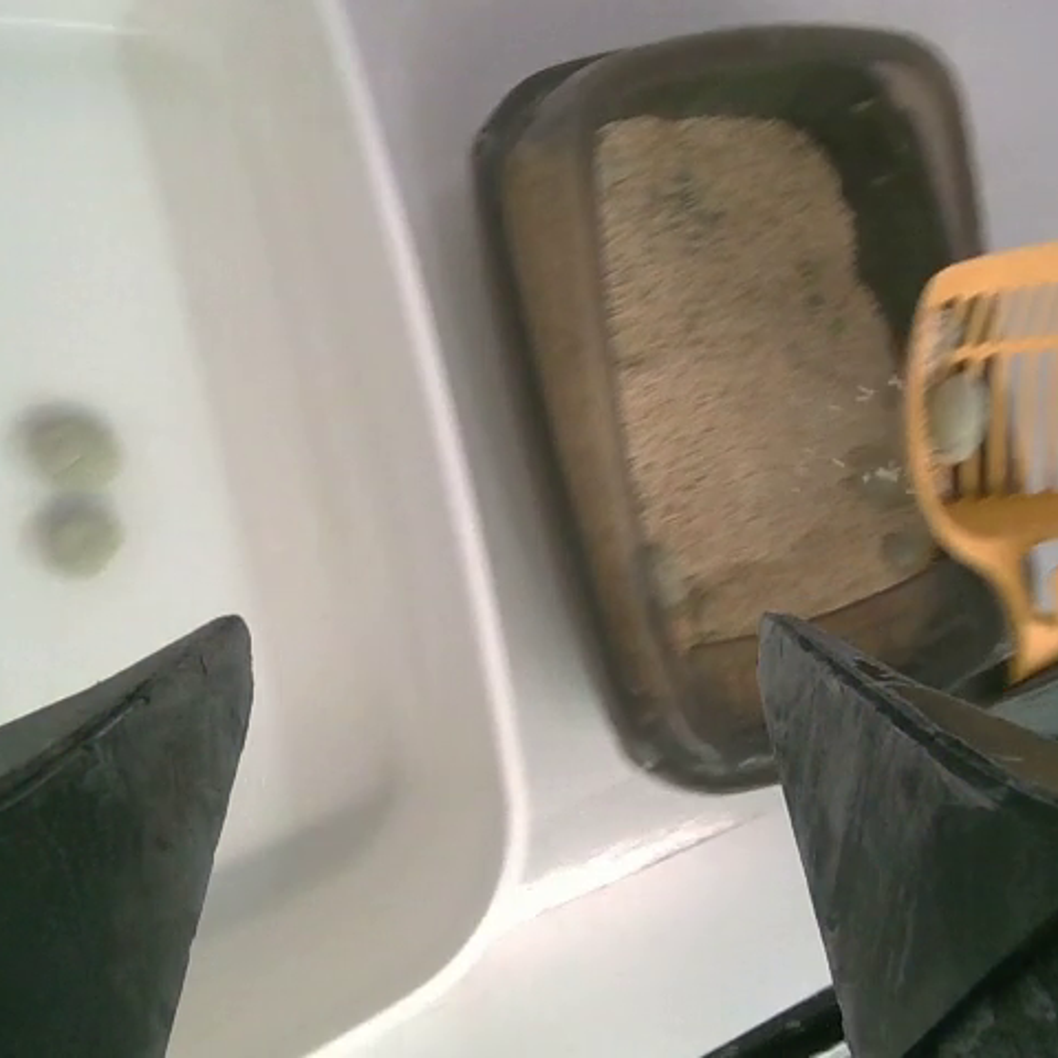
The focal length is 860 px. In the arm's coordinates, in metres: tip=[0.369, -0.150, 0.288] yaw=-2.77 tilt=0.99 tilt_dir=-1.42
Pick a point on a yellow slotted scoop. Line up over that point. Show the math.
Yellow slotted scoop: pixel (1054, 353)
Where the gripper would land: (329, 613)
Gap right in the picture ≈ 0.240 m
Gap up in the picture ≈ 0.093 m
Picture right, in the arm's axes = (cos(yaw), sin(yaw)) = (cos(-2.77), sin(-2.77)) = (-0.932, -0.363)
Picture up, in the arm's axes = (-sin(yaw), cos(yaw)) = (0.363, -0.932)
Move = gap right × picture right + gap up × picture up = 0.240 × (-0.932, -0.363) + 0.093 × (0.363, -0.932) = (-0.190, -0.174) m
Goal = tip + move = (0.369, -0.150) + (-0.190, -0.174) = (0.179, -0.324) m
Distance to move = √((-0.190)² + (-0.174)²) = 0.258 m
Lined up before moving (within 0.02 m)? 0.258 ≥ 0.02, so no
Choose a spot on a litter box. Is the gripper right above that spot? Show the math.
Litter box: pixel (873, 100)
Where the gripper would land: (329, 613)
Gap right in the picture ≈ 0.267 m
Gap up in the picture ≈ 0.261 m
Picture right, in the arm's axes = (cos(yaw), sin(yaw)) = (cos(-2.77), sin(-2.77)) = (-0.932, -0.363)
Picture up, in the arm's axes = (-sin(yaw), cos(yaw)) = (0.363, -0.932)
Move = gap right × picture right + gap up × picture up = 0.267 × (-0.932, -0.363) + 0.261 × (0.363, -0.932) = (-0.154, -0.340) m
Goal = tip + move = (0.369, -0.150) + (-0.154, -0.340) = (0.215, -0.490) m
Distance to move = √((-0.154)² + (-0.340)²) = 0.373 m
Lined up (within 0.02 m)? 0.373 ≥ 0.02, so no
